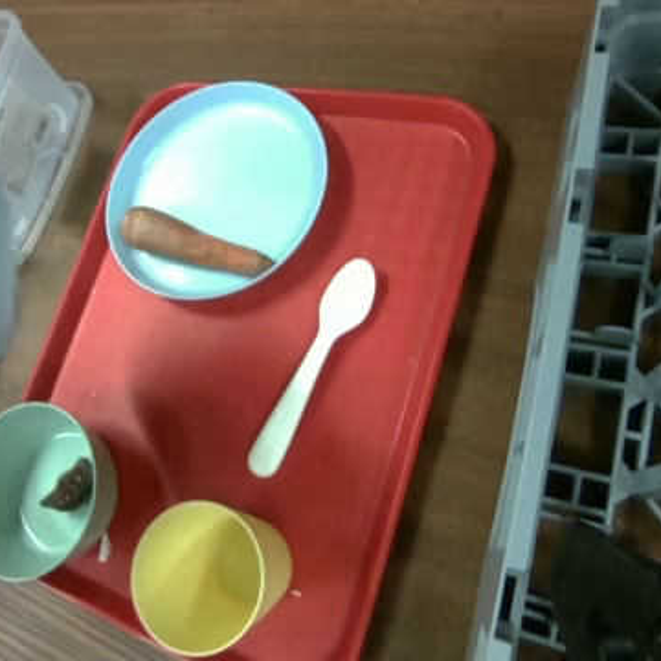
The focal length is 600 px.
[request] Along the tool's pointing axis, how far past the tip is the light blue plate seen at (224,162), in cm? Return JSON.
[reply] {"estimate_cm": 41.8}
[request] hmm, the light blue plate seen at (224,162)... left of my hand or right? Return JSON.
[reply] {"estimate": "left"}
